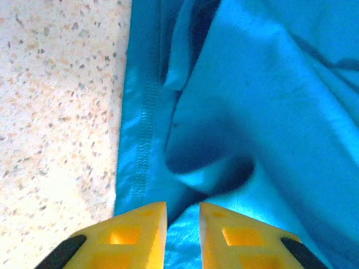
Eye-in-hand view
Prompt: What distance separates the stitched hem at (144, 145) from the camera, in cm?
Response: around 14.3 centimeters

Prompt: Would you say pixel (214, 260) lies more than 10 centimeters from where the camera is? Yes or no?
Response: no

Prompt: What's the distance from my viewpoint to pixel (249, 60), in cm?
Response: around 13.9 centimeters

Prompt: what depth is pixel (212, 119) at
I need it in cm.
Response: around 14.6 centimeters

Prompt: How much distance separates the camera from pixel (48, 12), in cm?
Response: around 11.1 centimeters

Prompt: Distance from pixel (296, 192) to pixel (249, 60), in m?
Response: around 0.118 meters

